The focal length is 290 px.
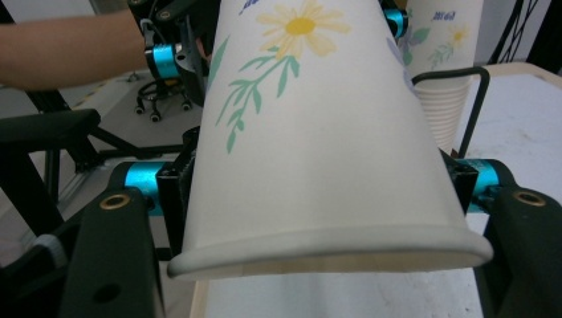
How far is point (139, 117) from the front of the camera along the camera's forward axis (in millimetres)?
2061

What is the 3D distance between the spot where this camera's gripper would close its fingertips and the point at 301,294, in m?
0.155

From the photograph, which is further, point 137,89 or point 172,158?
point 137,89

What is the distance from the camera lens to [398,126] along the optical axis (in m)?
0.065

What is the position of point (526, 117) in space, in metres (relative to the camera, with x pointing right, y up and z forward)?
(0.331, 0.055, 0.384)

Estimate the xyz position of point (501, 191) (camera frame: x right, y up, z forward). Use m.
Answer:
(0.055, -0.008, 0.071)

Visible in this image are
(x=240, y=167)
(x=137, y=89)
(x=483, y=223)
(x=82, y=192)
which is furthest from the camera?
(x=137, y=89)

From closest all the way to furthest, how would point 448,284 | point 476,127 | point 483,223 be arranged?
point 448,284
point 483,223
point 476,127

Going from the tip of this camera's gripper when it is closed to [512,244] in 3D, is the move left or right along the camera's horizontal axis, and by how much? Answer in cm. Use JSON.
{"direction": "right", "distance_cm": 4.0}

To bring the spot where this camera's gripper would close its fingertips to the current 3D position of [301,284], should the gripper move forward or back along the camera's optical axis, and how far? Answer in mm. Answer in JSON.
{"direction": "forward", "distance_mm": 123}

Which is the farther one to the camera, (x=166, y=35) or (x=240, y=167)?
(x=166, y=35)

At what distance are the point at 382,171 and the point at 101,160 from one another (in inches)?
73.42

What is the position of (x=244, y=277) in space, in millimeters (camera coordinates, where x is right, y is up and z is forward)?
(-31, -102, 246)

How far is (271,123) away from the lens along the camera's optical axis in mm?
65

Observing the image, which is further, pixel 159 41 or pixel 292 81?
pixel 159 41

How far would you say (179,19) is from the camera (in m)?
0.147

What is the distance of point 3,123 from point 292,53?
561 mm

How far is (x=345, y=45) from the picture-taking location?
0.072 metres

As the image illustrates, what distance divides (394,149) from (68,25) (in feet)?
1.249

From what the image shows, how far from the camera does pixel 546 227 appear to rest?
61mm

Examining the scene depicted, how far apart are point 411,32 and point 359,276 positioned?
20.5cm

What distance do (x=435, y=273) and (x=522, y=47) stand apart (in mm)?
1286

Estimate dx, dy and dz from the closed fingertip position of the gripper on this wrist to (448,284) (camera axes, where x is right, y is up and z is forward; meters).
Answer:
(0.121, -0.091, 0.110)

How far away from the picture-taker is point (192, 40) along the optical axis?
0.153m

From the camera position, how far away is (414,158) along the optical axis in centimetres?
6.3

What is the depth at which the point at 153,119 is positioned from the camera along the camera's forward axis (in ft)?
6.554

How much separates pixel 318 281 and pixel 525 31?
1315mm
